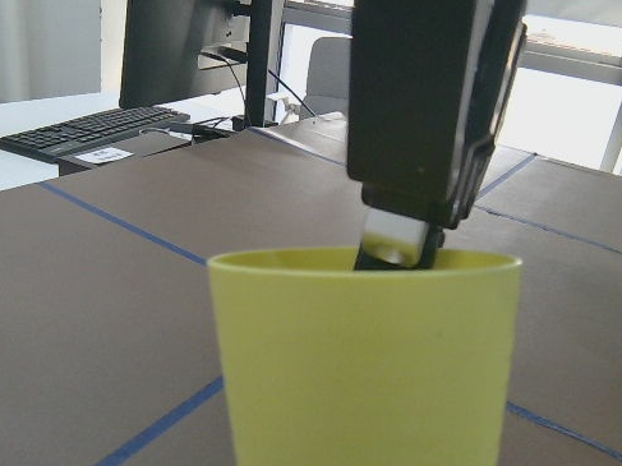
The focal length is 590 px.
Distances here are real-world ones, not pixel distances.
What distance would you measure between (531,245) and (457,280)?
60.5 cm

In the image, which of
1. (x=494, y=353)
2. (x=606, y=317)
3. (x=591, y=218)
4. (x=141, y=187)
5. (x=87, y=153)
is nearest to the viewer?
(x=494, y=353)

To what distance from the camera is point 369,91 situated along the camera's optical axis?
16.7 cm

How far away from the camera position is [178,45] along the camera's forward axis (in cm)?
96.5

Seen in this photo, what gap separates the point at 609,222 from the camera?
839mm

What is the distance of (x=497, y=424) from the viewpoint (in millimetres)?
199

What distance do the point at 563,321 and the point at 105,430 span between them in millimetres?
420

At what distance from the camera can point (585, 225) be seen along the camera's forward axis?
2.680ft

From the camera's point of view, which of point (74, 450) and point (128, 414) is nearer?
point (74, 450)

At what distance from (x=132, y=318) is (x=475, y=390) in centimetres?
35.4

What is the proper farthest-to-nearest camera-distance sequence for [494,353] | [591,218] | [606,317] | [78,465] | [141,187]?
[591,218]
[141,187]
[606,317]
[78,465]
[494,353]

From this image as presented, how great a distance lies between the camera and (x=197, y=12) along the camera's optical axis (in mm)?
980

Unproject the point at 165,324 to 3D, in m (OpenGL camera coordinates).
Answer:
(-0.118, -0.074, -0.478)

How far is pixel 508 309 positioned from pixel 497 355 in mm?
15

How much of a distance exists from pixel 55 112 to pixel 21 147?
0.296 m

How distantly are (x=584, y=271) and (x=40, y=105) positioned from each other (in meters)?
1.188

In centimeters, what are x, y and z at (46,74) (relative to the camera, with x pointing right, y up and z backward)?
(-99.9, 59.9, -221.7)

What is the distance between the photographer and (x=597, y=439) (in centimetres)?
42.1

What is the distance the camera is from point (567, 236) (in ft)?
2.525

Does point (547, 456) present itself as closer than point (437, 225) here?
No

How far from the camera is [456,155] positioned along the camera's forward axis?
17.3 centimetres

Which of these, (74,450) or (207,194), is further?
(207,194)

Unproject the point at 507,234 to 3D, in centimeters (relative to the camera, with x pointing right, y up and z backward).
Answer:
(24.8, -0.2, -75.3)
